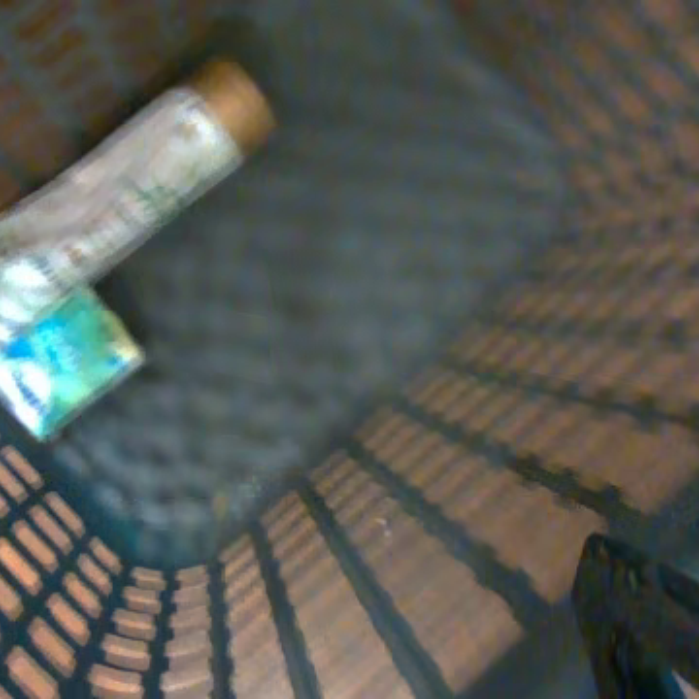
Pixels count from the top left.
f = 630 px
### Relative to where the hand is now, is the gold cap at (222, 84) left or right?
left

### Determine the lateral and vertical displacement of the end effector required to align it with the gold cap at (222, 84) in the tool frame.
left by 0.025 meters, up by 0.053 meters

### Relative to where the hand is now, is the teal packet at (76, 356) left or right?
left

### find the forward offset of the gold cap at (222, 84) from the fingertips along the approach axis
0.289 meters

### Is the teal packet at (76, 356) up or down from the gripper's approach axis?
down

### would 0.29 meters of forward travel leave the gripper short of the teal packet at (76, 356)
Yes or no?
no

